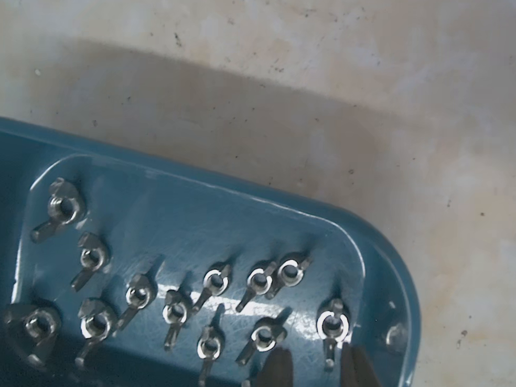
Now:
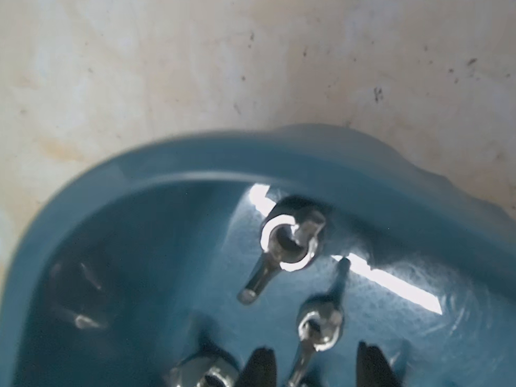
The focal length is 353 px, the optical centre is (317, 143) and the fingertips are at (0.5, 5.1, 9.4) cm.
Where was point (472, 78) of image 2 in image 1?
[131, 105]
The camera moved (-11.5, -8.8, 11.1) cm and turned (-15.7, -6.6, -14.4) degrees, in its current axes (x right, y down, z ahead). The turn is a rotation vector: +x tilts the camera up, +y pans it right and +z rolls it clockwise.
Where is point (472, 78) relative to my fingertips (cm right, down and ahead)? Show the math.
Same point in image 1: (131, 105)
Lens distortion: small
Without the rotation = (131, 105) rotated by (15.7, 6.6, 14.4) degrees = (194, -36)
Parallax in x = 194 − 472 = -278 px
Pixels from centre = 194 − 317 = -123 px
Depth = (focal length × move right − pixels from centre × move ahead) / parallax = (353 × (-11.5) − (-123) × 11.1) / (-278) = (-4059.5 − (-1365.3)) / (-278) = -2694.2 / (-278) = 9.7 cm
Right of the camera = (x − centre x) × depth / focal length = (472 − 317) × 9.7 / 353 = 4.3 cm
Down from the camera = (y − centre y) × depth / focal length = (78 − 143) × 9.7 / 353 = -1.8 cm
Offset = (right, down, depth) − fingertips = (4.3, -1.8, 9.7) − (0.5, 5.1, 9.4) = (3.8, -6.9, 0.3) cm
Would the fingertips close on that exact spot? no
